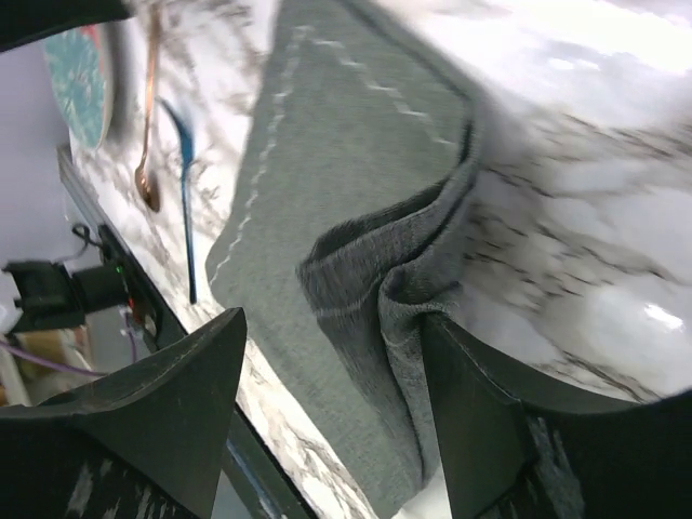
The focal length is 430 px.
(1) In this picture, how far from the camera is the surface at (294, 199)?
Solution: 11 inches
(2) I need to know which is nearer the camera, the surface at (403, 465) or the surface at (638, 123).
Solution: the surface at (638, 123)
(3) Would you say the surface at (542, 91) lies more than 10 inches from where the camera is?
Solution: no
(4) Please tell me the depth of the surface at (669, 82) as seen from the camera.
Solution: 5 inches
